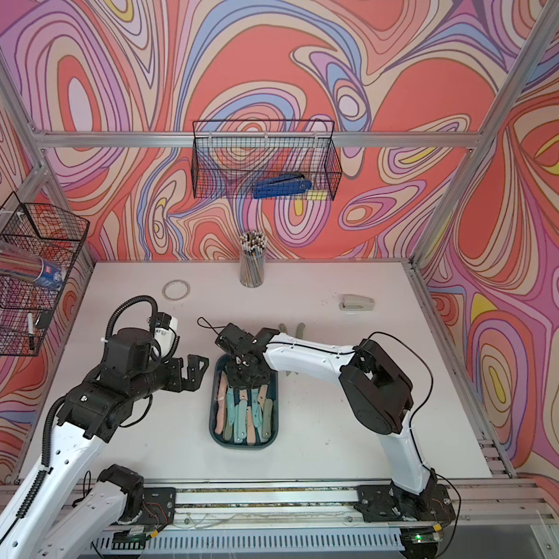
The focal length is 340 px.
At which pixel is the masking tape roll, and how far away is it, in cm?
(189, 289), 114.7 cm
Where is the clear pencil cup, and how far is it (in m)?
(253, 245), 1.023 m
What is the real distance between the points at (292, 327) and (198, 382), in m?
0.48
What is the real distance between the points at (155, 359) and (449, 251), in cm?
97.6
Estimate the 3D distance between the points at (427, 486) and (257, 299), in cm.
66.3
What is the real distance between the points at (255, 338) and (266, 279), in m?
0.50
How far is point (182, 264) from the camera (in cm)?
126.3
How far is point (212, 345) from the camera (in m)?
0.78
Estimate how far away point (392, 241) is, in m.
1.22
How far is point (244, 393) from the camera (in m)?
0.90
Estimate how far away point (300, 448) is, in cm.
82.7
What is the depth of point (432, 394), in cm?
53.4
